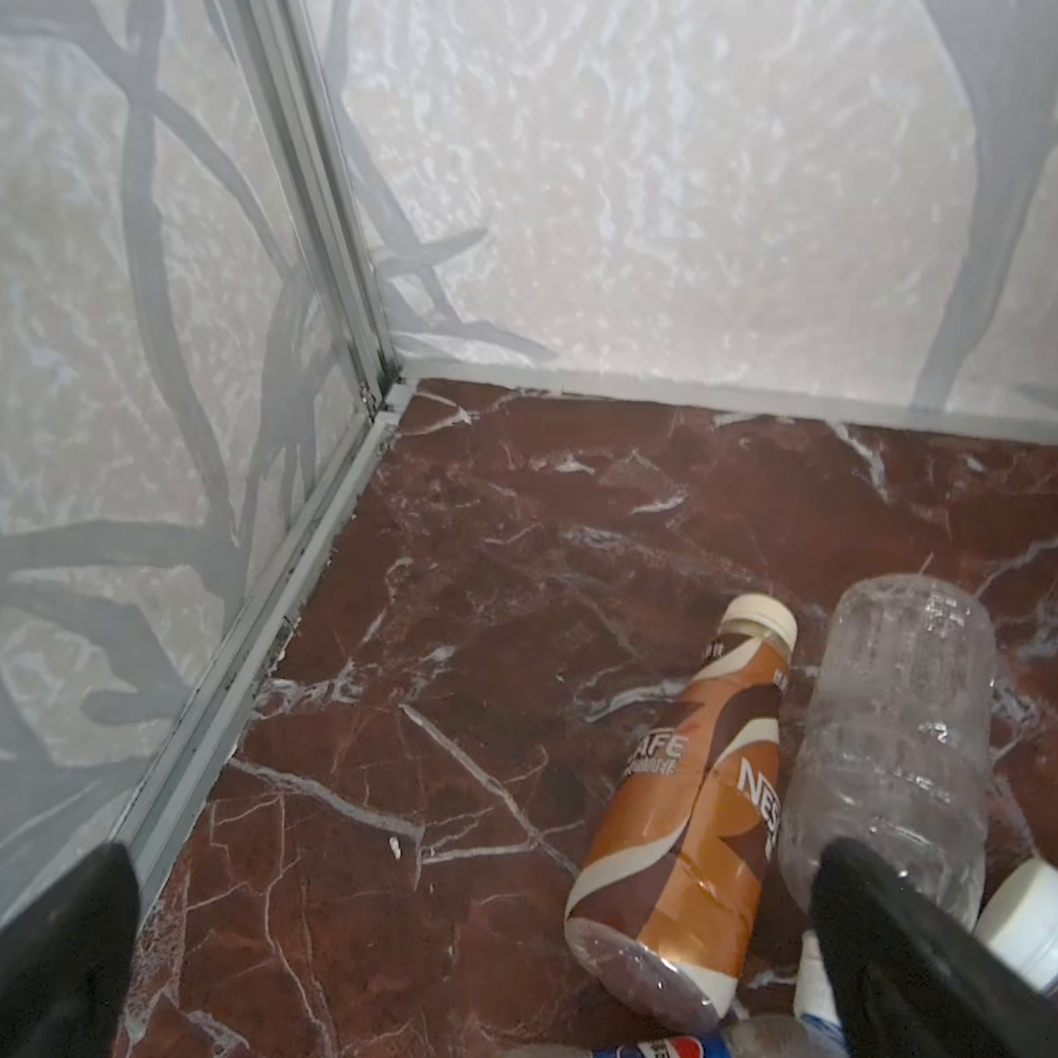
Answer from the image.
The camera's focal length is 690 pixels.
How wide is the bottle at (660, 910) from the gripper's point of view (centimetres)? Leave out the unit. 5.7
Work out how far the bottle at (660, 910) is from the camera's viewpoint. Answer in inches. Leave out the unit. 8.7
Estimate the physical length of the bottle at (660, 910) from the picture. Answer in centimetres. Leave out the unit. 16.3
